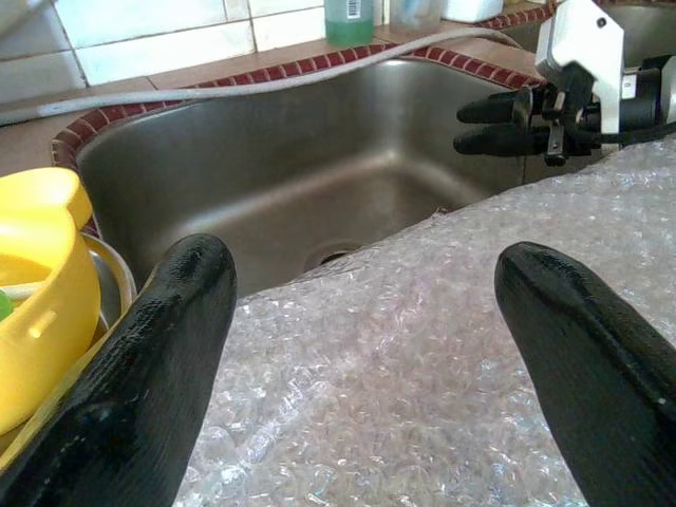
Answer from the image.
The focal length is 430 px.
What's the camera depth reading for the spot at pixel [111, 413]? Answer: approximately 5.5 centimetres
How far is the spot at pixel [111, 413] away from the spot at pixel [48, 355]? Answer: approximately 11.7 centimetres
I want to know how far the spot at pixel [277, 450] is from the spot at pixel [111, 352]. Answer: approximately 8.2 centimetres
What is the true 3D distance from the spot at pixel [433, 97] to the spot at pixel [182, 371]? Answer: approximately 52.0 centimetres
